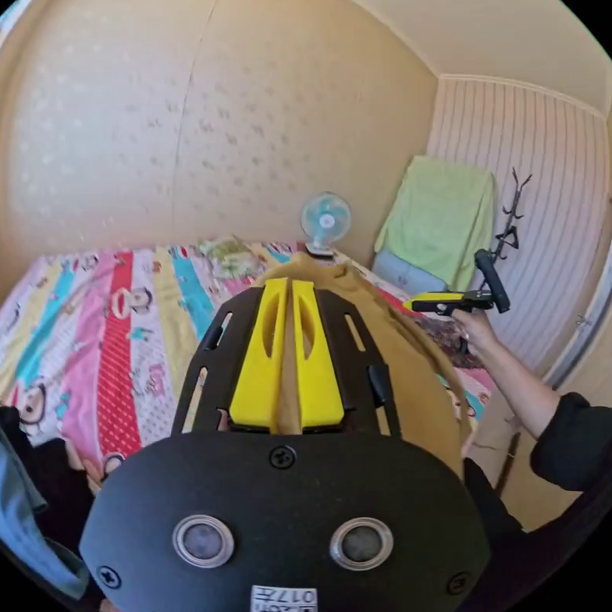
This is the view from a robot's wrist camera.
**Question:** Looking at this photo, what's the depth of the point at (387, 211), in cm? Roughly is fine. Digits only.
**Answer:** 212

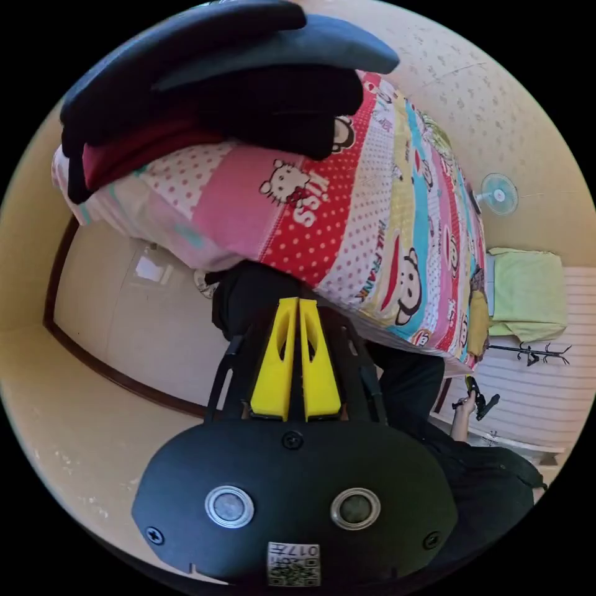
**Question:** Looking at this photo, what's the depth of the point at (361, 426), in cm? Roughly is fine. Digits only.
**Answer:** 5

